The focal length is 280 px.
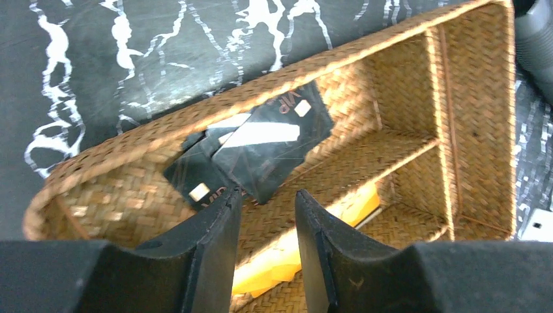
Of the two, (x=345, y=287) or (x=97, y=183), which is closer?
(x=345, y=287)

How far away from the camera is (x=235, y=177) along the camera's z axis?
0.648 ft

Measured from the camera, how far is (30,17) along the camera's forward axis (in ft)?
0.479

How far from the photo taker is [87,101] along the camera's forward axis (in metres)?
0.163

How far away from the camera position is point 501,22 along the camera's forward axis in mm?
234

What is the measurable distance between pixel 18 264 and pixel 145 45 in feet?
0.555

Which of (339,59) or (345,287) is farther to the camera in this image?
(339,59)

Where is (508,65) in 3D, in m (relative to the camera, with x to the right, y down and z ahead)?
(0.207, -0.082, 0.243)

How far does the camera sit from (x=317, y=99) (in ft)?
0.727

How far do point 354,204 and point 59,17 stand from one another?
25.5 cm

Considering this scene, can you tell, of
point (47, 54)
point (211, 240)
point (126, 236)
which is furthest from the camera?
point (126, 236)

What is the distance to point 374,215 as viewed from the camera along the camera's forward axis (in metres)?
0.284

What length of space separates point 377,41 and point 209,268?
0.174 meters

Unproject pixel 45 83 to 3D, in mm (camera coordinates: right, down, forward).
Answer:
(-124, -42, 154)

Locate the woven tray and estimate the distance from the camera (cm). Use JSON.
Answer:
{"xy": [450, 98], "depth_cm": 29.8}

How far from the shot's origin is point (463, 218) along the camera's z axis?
0.347 m

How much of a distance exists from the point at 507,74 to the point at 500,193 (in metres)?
0.128

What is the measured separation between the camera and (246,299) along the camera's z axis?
233mm
